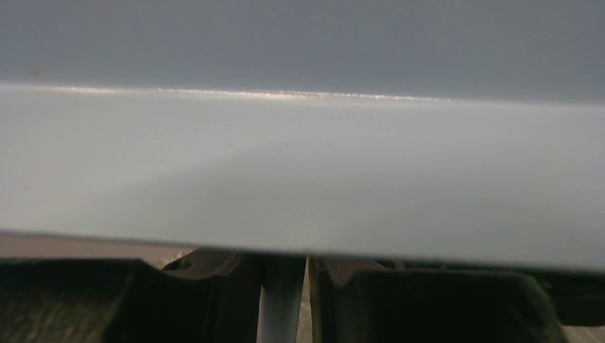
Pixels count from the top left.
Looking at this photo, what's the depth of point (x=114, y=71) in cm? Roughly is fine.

8 centimeters

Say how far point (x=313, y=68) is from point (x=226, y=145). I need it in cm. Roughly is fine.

3 centimeters

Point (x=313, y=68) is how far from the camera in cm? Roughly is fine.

8 centimeters

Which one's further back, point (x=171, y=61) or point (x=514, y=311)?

point (x=171, y=61)

